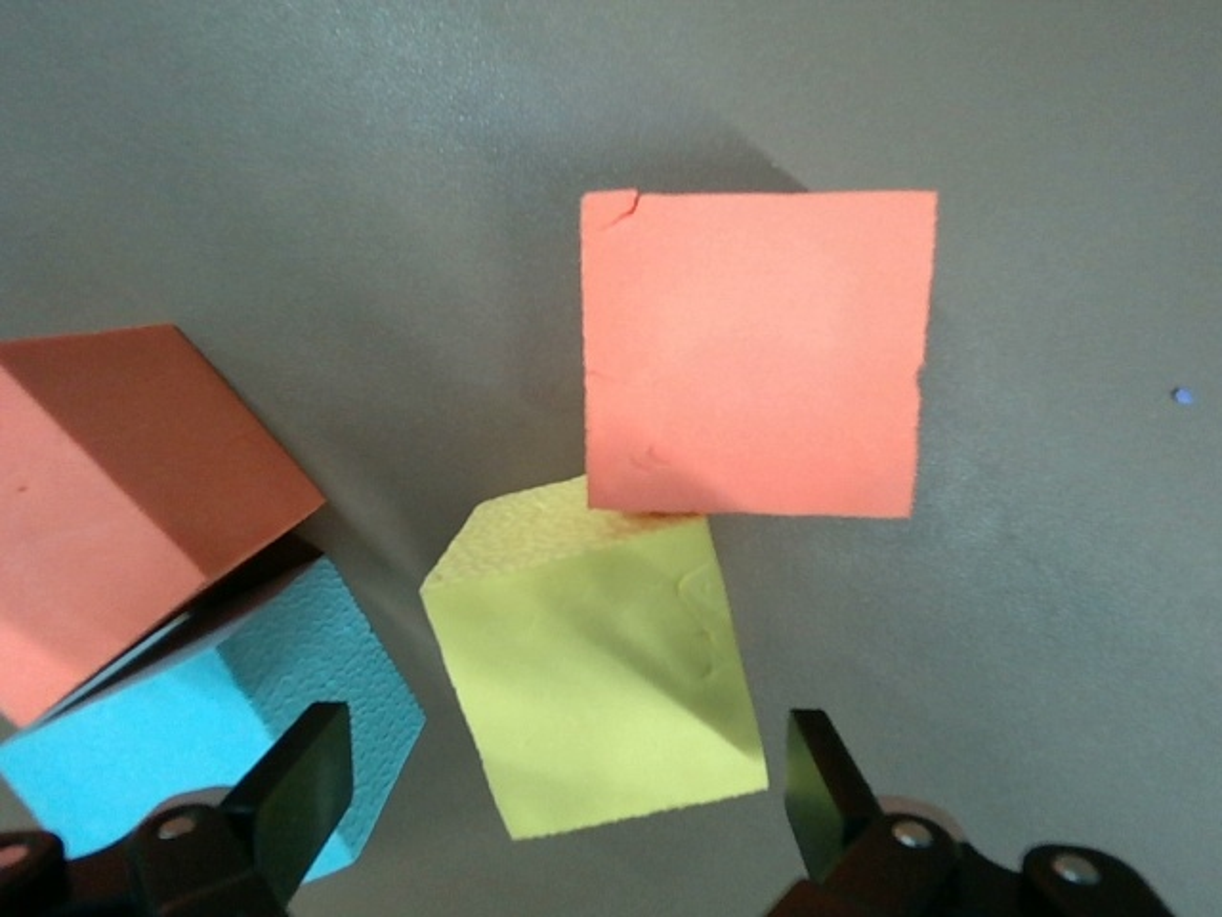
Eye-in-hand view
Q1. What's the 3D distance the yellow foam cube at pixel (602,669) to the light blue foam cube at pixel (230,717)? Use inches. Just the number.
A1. 3.2

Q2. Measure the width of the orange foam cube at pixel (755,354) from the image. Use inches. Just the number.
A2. 2.4

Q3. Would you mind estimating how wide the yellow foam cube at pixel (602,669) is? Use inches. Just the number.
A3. 2.3

